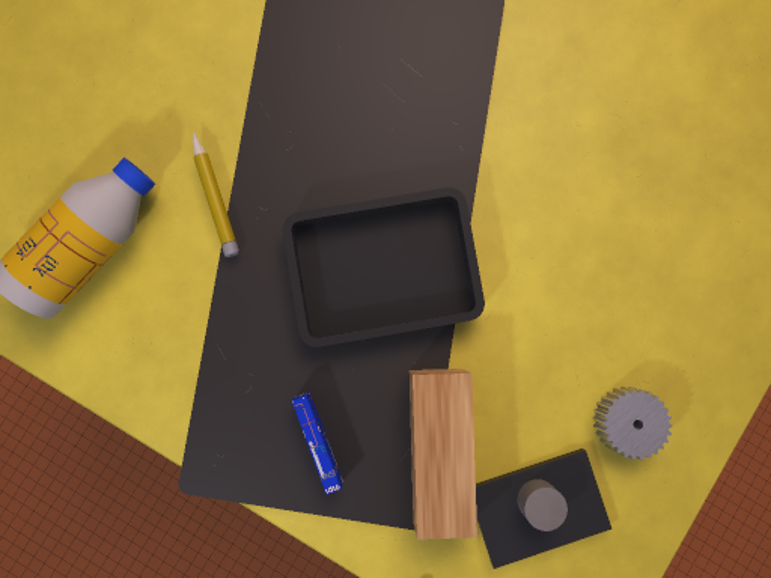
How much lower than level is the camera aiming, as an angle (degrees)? 86°
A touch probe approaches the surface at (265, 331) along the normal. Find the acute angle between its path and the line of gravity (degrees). 0°
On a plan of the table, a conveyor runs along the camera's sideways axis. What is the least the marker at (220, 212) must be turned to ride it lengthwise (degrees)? 72°
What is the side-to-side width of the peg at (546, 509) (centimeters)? 3.3 centimetres
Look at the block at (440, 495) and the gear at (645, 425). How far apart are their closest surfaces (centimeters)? 10.7 centimetres
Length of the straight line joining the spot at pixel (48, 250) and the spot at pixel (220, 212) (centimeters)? 12.6 centimetres
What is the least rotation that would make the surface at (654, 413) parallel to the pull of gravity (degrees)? 90°
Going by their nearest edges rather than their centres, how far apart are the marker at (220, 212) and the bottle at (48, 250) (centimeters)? 3.4 centimetres
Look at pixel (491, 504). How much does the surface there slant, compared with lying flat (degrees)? 0°
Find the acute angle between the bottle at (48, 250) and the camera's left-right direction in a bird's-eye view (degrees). 48°
